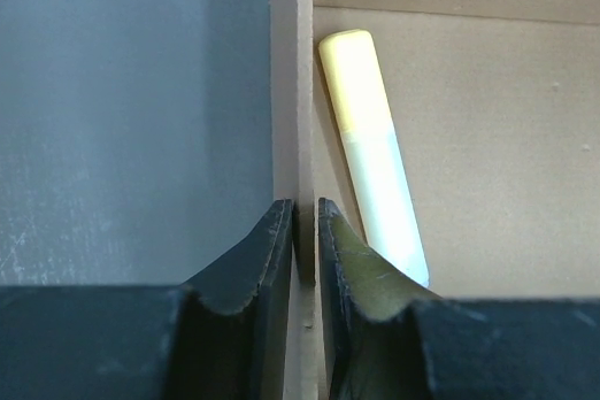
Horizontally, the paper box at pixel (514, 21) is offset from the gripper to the right.
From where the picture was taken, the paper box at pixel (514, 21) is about 22.0cm away.
